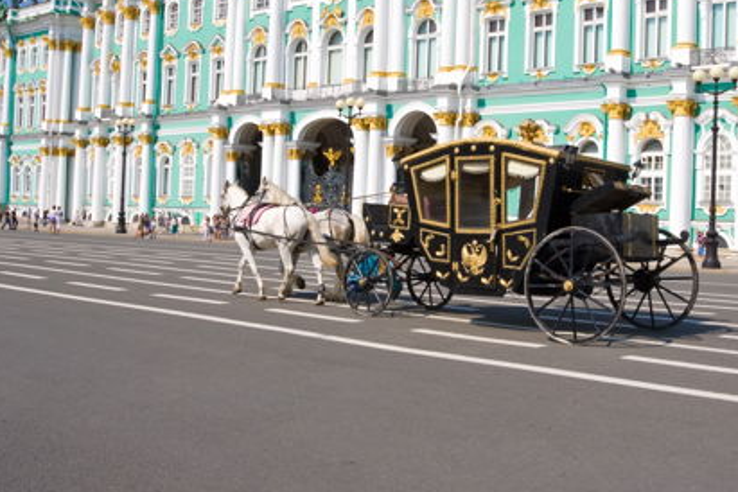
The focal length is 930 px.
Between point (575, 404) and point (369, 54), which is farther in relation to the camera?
point (369, 54)

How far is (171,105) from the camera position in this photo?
54847mm

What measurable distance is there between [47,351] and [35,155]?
2481 inches

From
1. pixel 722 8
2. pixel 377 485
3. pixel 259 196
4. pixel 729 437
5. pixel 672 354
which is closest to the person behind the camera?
pixel 377 485

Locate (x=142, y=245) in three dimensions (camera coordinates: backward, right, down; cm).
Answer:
(-3592, -850, -6)

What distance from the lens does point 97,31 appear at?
61.7 metres

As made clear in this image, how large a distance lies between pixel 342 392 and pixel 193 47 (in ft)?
158

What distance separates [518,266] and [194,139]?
43501 millimetres

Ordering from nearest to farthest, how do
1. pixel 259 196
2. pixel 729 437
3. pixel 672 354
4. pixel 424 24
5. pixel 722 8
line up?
pixel 729 437, pixel 672 354, pixel 259 196, pixel 722 8, pixel 424 24

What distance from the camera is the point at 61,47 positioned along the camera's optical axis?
66903mm

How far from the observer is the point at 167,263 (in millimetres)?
24190

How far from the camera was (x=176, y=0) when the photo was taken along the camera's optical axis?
180 ft

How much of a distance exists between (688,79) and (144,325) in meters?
25.7

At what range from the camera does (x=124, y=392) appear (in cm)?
767

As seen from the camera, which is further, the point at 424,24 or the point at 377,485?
the point at 424,24

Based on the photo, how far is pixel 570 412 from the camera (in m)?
6.90

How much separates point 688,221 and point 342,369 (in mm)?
26386

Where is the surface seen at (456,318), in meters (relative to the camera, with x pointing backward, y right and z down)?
(-12.74, 1.21, 0.99)

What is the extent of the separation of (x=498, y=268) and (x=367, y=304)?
2.49 meters

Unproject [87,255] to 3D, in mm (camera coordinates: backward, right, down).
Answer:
(-26543, -7786, 251)

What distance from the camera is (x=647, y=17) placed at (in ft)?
112

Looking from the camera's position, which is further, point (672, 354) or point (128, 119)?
point (128, 119)

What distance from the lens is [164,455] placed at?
5823 millimetres
